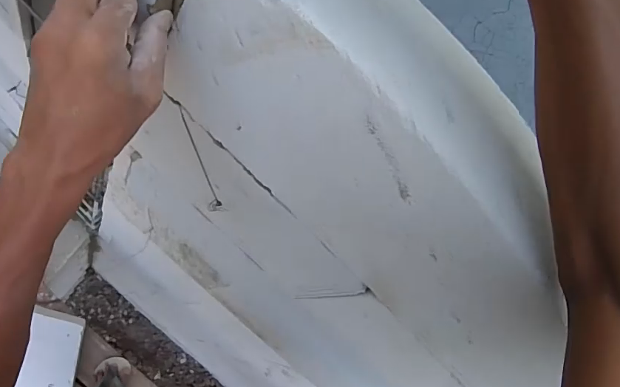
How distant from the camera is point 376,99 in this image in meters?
0.261

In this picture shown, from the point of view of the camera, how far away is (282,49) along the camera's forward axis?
0.273m

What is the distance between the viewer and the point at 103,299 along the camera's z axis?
9.202ft

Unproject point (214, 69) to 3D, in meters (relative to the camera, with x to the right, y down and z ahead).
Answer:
(-0.070, -0.094, 0.332)

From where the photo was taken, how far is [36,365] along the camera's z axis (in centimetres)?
102.6

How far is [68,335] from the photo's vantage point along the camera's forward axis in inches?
41.99

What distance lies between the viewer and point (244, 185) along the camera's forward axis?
0.446 metres

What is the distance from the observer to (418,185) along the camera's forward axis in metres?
0.298

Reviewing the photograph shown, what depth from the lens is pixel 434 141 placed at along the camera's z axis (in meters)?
0.265

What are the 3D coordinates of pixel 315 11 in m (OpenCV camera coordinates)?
(0.007, -0.104, 0.250)

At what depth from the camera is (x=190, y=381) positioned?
2.955m
